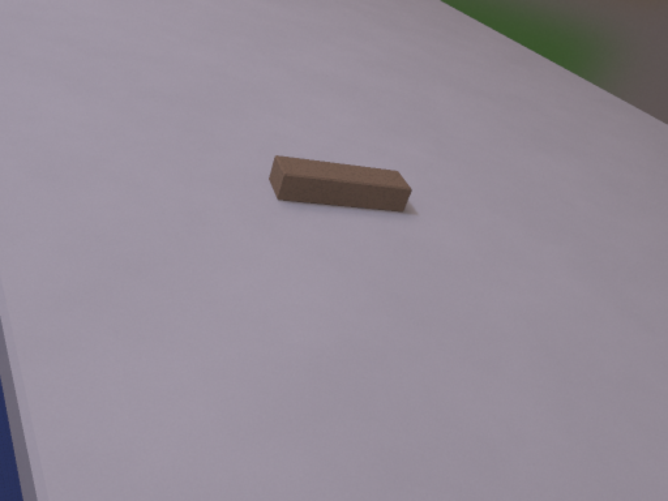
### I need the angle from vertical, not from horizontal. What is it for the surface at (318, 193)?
About 0 degrees

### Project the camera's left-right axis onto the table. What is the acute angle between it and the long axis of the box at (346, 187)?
About 18 degrees

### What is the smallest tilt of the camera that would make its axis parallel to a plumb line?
About 58 degrees

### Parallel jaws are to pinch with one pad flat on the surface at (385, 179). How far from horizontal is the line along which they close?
About 89 degrees

